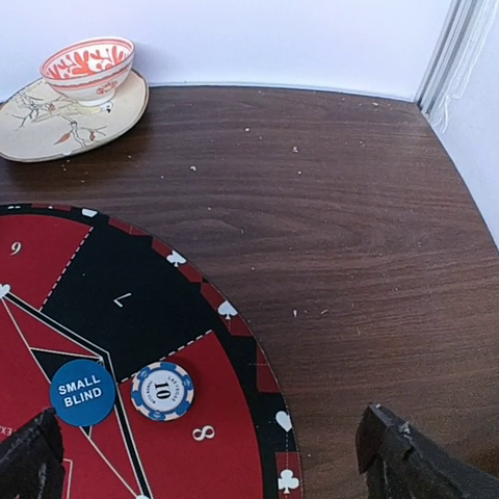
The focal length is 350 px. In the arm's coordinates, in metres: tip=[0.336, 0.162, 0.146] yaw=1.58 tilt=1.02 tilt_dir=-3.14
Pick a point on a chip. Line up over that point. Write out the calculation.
Chip: at (162, 387)
Going straight down, the gripper lands at: (214, 450)
Offset right in the picture ≈ -0.033 m
Offset up in the picture ≈ 0.041 m
Picture right, in the arm's axes = (cos(yaw), sin(yaw)) = (cos(1.58), sin(1.58)) = (-0.009, 1.000)
Picture up, in the arm's axes = (-sin(yaw), cos(yaw)) = (-1.000, -0.009)
Move = offset right × picture right + offset up × picture up = -0.033 × (-0.009, 1.000) + 0.041 × (-1.000, -0.009) = (-0.041, -0.033) m
New position = tip + move = (0.336, 0.162) + (-0.041, -0.033) = (0.295, 0.129) m
Distance to move = √((-0.041)² + (-0.033)²) = 0.053 m
Already lined up (within 0.02 m)? 0.053 ≥ 0.02, so no
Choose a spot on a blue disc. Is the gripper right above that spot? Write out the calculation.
Blue disc: at (83, 390)
Going straight down, the gripper lands at: (214, 450)
Offset right in the picture ≈ -0.090 m
Offset up in the picture ≈ 0.038 m
Picture right, in the arm's axes = (cos(yaw), sin(yaw)) = (cos(1.58), sin(1.58)) = (-0.009, 1.000)
Picture up, in the arm's axes = (-sin(yaw), cos(yaw)) = (-1.000, -0.009)
Move = offset right × picture right + offset up × picture up = -0.090 × (-0.009, 1.000) + 0.038 × (-1.000, -0.009) = (-0.037, -0.090) m
New position = tip + move = (0.336, 0.162) + (-0.037, -0.090) = (0.299, 0.072) m
Distance to move = √((-0.037)² + (-0.090)²) = 0.097 m
Lined up (within 0.02 m)? 0.097 ≥ 0.02, so no
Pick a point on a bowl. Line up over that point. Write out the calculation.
Bowl: at (85, 78)
Going straight down, the gripper lands at: (214, 450)
Offset right in the picture ≈ -0.126 m
Offset up in the picture ≈ 0.323 m
Picture right, in the arm's axes = (cos(yaw), sin(yaw)) = (cos(1.58), sin(1.58)) = (-0.009, 1.000)
Picture up, in the arm's axes = (-sin(yaw), cos(yaw)) = (-1.000, -0.009)
Move = offset right × picture right + offset up × picture up = -0.126 × (-0.009, 1.000) + 0.323 × (-1.000, -0.009) = (-0.322, -0.129) m
New position = tip + move = (0.336, 0.162) + (-0.322, -0.129) = (0.014, 0.033) m
Distance to move = √((-0.322)² + (-0.129)²) = 0.347 m
Already lined up (within 0.02 m)? 0.347 ≥ 0.02, so no
